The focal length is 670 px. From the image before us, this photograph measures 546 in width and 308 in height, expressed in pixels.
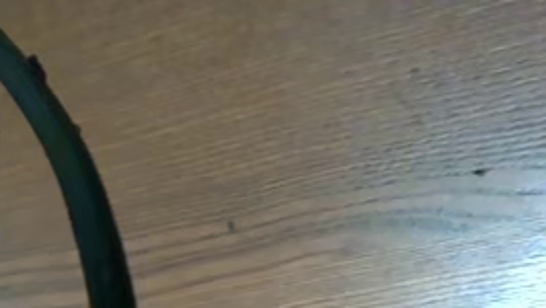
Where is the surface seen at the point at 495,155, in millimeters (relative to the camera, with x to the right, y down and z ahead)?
(80, 1, 268)

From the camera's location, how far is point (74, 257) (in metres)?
0.27

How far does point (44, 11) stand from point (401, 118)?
139mm

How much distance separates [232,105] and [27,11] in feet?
0.28

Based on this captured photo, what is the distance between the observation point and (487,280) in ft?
0.93

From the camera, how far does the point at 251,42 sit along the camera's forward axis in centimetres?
25.2

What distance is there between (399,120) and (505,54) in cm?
4.1

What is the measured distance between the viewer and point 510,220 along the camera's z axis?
27.5 cm

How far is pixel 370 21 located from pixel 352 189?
0.06 meters

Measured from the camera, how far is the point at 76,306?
0.918ft

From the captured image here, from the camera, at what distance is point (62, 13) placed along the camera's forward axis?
0.802 feet

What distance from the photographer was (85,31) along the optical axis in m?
0.25

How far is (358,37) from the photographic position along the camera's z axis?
253 millimetres

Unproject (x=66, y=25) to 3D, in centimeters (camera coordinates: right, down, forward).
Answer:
(-7.8, -4.9, 24.6)

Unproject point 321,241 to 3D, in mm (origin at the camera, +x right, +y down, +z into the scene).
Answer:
(18, 35, 275)

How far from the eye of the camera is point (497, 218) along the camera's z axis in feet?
0.90
